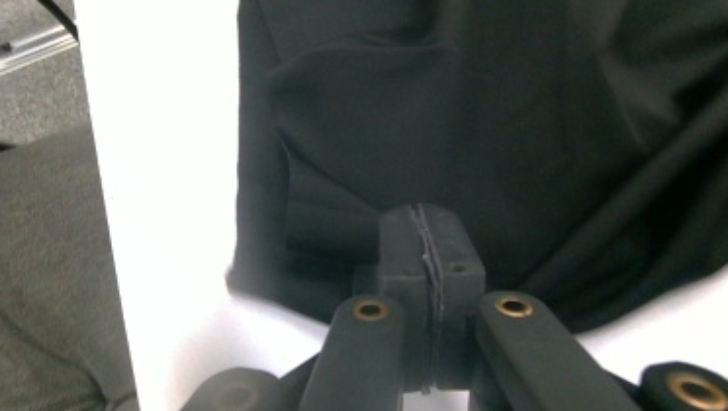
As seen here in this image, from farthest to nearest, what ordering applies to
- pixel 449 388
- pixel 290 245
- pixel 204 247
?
pixel 204 247
pixel 290 245
pixel 449 388

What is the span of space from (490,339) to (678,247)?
2.48 inches

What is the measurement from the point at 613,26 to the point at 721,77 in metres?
0.033

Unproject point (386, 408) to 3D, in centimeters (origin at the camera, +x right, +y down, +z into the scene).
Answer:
(0.3, 2.4, 5.0)

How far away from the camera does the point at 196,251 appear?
132 millimetres

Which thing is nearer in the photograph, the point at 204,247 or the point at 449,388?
the point at 449,388

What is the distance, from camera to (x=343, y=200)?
10.9cm

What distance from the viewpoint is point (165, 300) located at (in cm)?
12.7

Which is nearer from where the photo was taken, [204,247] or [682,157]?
[682,157]

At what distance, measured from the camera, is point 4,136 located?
1.126 metres

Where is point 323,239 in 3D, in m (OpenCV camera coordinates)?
(-0.009, 0.008, 0.100)

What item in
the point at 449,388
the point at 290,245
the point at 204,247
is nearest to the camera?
the point at 449,388

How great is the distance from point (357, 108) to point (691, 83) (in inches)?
3.77

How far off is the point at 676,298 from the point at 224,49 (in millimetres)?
160

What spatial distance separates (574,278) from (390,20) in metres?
0.108

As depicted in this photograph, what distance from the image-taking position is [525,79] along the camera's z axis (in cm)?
12.5

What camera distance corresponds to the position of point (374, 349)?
6.0 cm

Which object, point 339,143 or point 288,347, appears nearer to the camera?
point 288,347

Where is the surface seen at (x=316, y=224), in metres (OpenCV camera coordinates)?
(-0.011, 0.005, 0.102)

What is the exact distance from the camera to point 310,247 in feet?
0.330

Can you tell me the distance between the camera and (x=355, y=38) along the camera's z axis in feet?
0.474

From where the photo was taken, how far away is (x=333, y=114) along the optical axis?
12.9 centimetres

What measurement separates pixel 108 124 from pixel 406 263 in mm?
129
